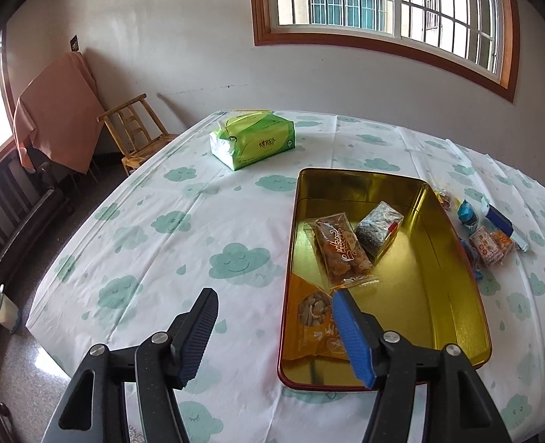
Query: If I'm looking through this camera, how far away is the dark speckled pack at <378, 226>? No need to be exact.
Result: About 22 centimeters.
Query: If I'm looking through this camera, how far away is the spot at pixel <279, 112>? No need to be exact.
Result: Looks like 60 centimeters.
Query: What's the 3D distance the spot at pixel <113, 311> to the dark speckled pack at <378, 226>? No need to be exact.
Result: Straight line: 31 centimeters.
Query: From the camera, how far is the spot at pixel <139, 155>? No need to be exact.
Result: Maybe 123 centimeters.
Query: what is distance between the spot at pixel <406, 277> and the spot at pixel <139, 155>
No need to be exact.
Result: Somewhere around 150 centimeters.
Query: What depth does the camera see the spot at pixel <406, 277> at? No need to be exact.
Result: Looks like 21 centimeters.
